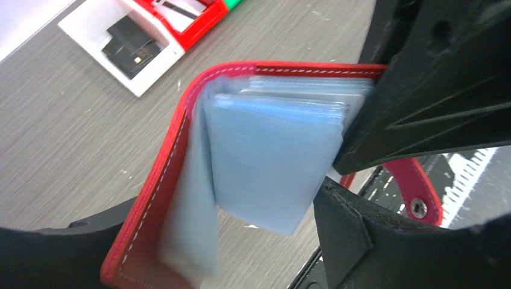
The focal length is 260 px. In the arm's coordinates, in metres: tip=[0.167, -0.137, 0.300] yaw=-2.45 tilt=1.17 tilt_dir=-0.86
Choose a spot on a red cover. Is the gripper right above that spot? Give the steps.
Red cover: pixel (134, 270)
Spot straight below the gripper: (251, 177)
Gap right in the image ≈ -0.031 m
Gap up in the image ≈ -0.041 m
Image right, in the arm's axes = (cos(yaw), sin(yaw)) = (cos(-2.45), sin(-2.45)) = (-0.770, -0.638)
Image up, in the arm's axes = (-sin(yaw), cos(yaw)) = (0.638, -0.770)
Move = gap right × image right + gap up × image up = -0.031 × (-0.770, -0.638) + (-0.041) × (0.638, -0.770) = (-0.002, 0.051) m
Target = tip + move = (0.167, -0.137) + (-0.002, 0.051) = (0.165, -0.086) m
Distance to move = √((-0.002)² + 0.051²) = 0.051 m
Lined up (within 0.02 m)? 0.051 ≥ 0.02, so no
